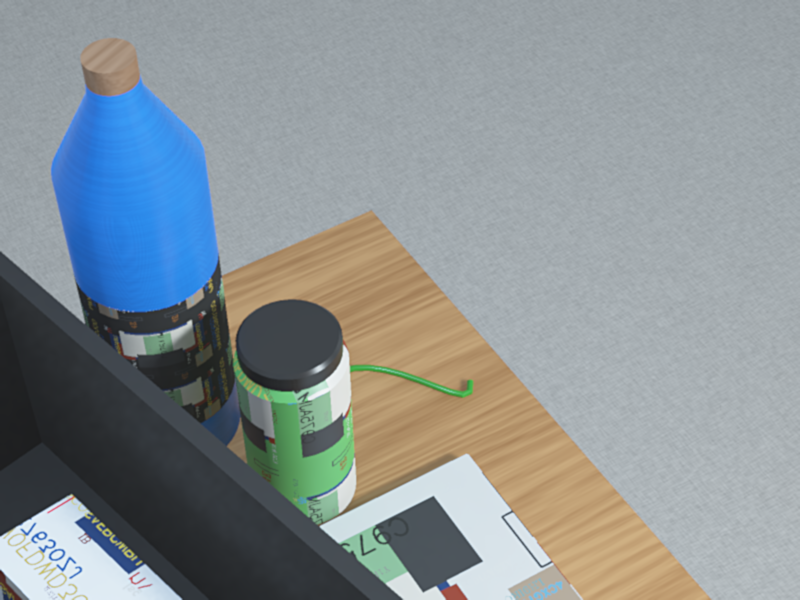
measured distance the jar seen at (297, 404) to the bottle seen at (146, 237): 0.130 metres
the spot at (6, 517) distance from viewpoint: 1.057 metres
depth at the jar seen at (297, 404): 0.955 metres
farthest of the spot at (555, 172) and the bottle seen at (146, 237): the spot at (555, 172)
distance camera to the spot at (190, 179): 0.927 metres
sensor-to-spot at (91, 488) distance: 1.070 metres
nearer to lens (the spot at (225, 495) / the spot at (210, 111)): the spot at (225, 495)
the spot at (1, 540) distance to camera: 0.923 metres
